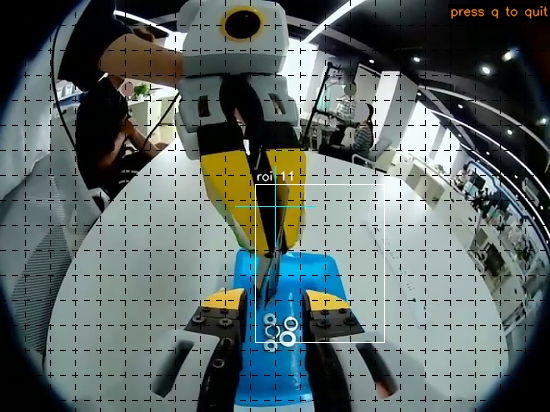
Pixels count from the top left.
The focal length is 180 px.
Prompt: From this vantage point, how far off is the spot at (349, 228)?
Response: Estimated at 36.9 cm.

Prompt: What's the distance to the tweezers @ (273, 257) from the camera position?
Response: Approximately 7.4 cm.

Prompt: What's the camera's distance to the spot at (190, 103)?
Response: Close to 8.6 cm.

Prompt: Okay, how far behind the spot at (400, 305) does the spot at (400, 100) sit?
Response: Roughly 250.5 cm.

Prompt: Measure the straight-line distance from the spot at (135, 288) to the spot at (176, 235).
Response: Estimated: 10.9 cm.

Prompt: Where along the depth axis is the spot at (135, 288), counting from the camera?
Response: Maybe 16.1 cm.

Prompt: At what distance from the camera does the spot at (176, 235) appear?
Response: Somewhere near 25.0 cm.

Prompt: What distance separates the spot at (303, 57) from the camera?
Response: About 300.4 cm from the camera.

